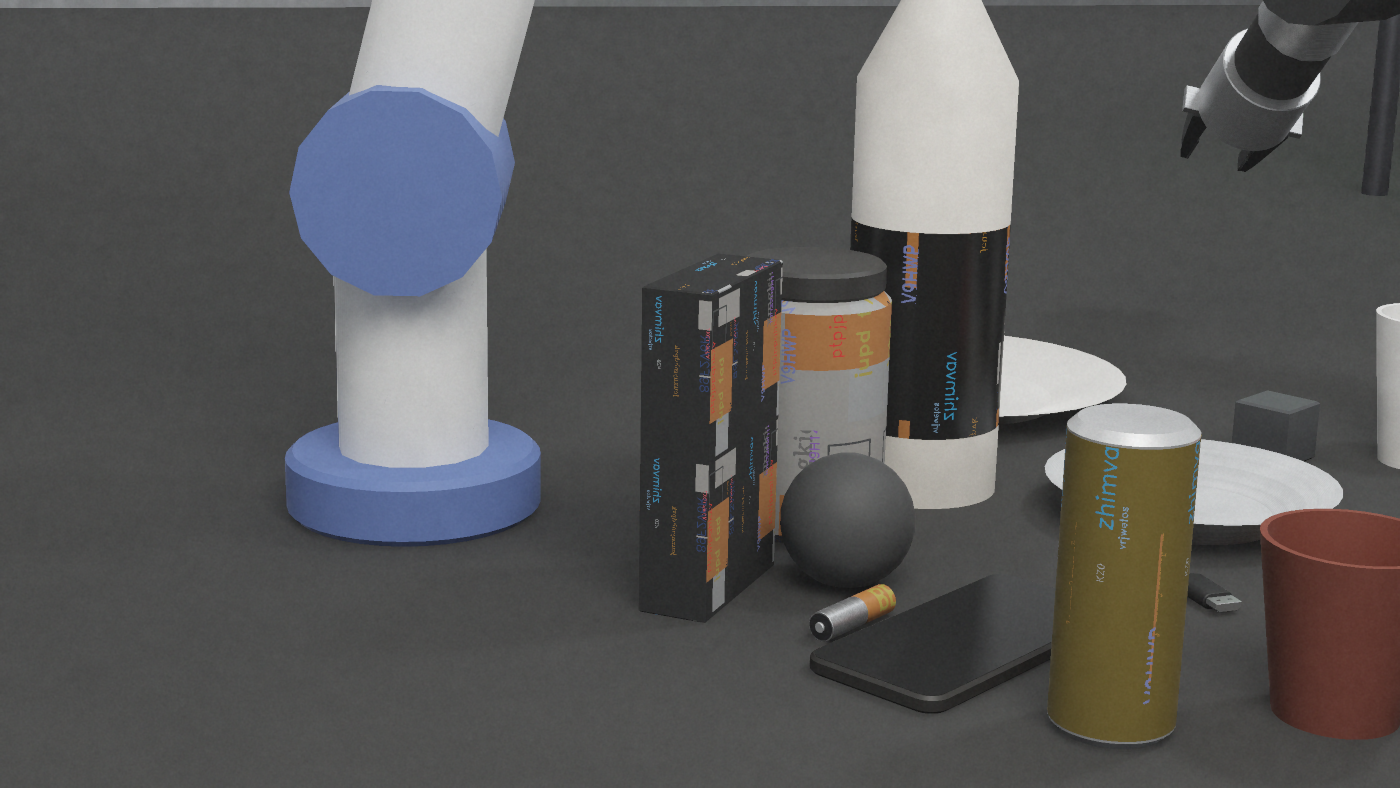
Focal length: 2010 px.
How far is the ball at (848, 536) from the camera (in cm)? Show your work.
Actual size ≈ 6.5 cm
Edges: (848, 452), (848, 587)
Apparent size = 587 − 452 = 135 px
Distance from the camera = focal length × actual size ÷ apparent size = 2010 × 6.5 ÷ 135 = 96.8 cm
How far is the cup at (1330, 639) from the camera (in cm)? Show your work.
Actual size ≈ 10.1 cm
Edges: (1330, 509), (1330, 737)
Apparent size = 737 − 509 = 228 px
Distance from the camera = focal length × actual size ÷ apparent size = 2010 × 10.1 ÷ 228 = 89.0 cm
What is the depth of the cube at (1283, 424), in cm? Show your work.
Actual size ≈ 5.0 cm
Edges: (1234, 414), (1316, 432)
Apparent size = √((1316 − 1234)² + (432 − 414)²) = 84 px
Distance from the camera = focal length × actual size ÷ apparent size = 2010 × 5.0 ÷ 84 = 119.6 cm
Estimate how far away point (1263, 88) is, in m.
1.385
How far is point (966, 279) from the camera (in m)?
1.084
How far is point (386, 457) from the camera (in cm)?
105.4
